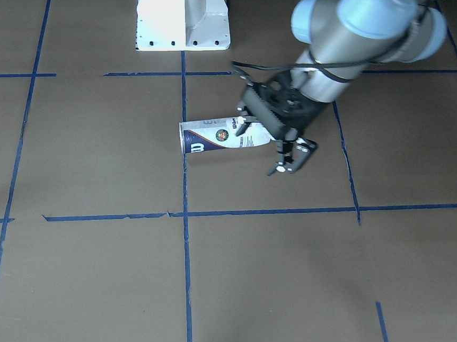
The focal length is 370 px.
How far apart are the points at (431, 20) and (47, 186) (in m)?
0.793
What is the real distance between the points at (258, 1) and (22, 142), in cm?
78.8
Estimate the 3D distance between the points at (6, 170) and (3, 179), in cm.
2.2
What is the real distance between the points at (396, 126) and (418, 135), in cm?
5.8
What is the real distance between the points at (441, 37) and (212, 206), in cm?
53.4
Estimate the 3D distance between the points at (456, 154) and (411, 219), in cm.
23.3
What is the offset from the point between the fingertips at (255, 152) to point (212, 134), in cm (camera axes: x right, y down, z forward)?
-7.6, -5.1, 18.6
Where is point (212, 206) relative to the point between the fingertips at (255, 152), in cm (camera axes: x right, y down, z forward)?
-7.6, 11.5, 18.9
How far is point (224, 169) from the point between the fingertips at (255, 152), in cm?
23.6
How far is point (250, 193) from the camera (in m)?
0.858
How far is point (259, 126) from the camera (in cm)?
85.4
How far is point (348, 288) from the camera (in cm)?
78.0
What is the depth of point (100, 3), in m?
1.080
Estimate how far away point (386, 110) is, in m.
0.974
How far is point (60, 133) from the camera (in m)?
0.905
